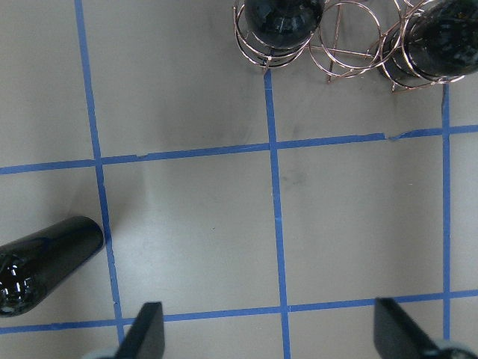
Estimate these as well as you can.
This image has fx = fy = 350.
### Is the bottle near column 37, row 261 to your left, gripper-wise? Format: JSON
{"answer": true}

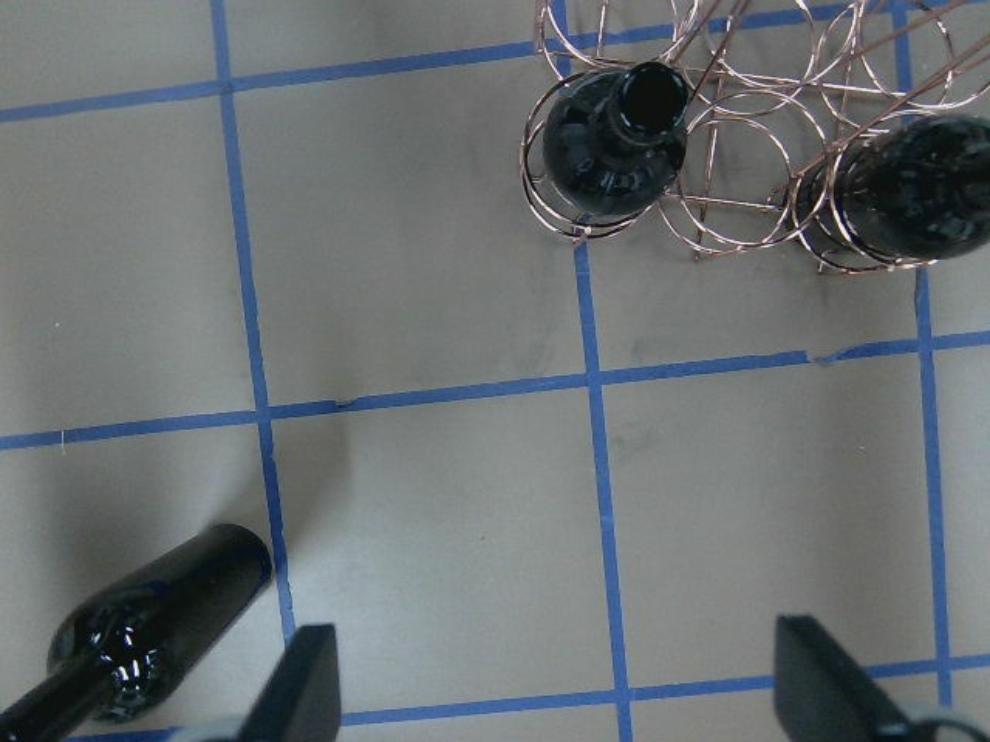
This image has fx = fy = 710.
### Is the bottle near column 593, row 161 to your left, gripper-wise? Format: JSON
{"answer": false}

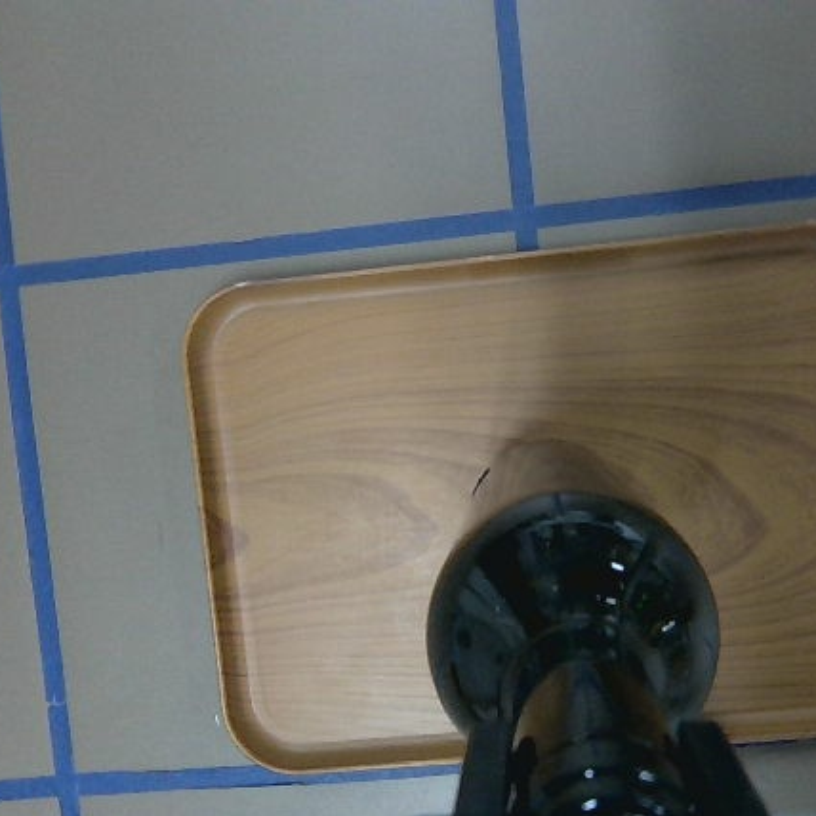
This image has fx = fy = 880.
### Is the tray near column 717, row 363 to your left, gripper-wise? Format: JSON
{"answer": false}

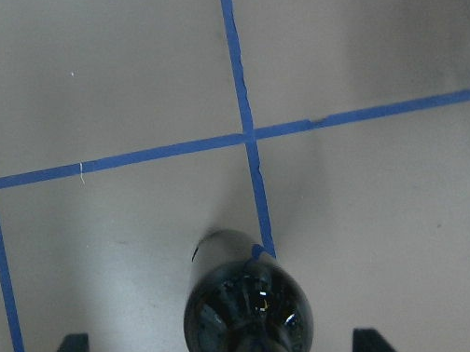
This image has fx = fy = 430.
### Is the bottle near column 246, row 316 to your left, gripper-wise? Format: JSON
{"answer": false}

